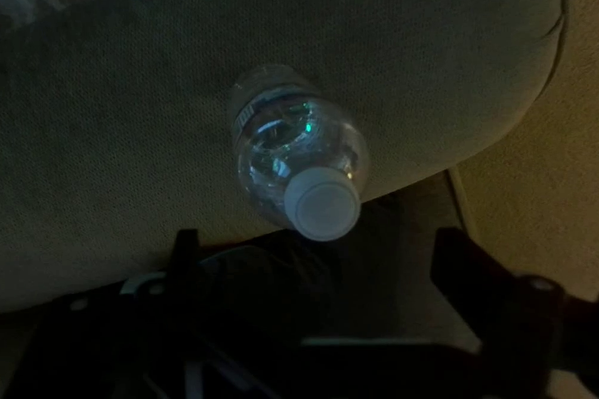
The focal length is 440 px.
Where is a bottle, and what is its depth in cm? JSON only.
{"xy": [301, 152], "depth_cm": 18.3}
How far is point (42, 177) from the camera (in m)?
0.38
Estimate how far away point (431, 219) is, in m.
0.68
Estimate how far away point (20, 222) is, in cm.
39.3
